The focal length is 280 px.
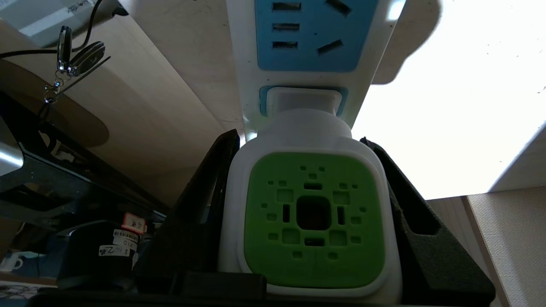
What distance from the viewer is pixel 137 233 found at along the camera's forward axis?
1.366ft

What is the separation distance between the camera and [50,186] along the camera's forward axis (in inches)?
13.19

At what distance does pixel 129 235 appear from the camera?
0.41 meters

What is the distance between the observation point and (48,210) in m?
0.38

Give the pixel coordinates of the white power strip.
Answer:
(245, 63)

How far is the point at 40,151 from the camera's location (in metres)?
0.30

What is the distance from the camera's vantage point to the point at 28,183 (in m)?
0.32

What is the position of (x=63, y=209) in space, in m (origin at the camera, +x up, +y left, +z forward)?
(-0.078, 0.295, 0.379)

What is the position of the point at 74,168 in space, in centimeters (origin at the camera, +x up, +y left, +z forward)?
(-1.7, 24.0, 32.6)

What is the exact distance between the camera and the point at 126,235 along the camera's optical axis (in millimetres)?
400

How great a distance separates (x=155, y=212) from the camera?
16.90 inches
